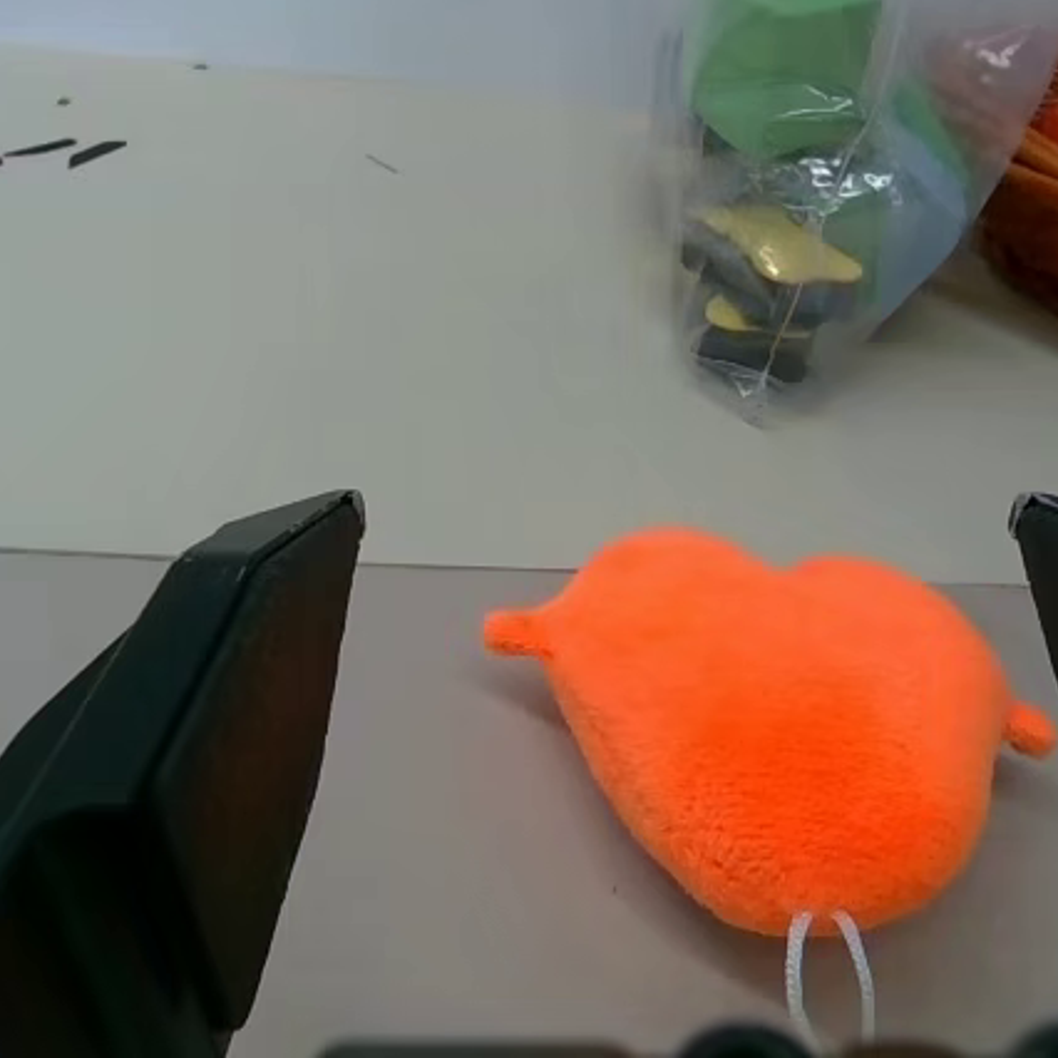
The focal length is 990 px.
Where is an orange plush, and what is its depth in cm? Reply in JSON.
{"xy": [781, 721], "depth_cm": 16.7}
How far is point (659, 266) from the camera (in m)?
0.371
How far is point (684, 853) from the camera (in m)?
0.161
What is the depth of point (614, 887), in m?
0.166
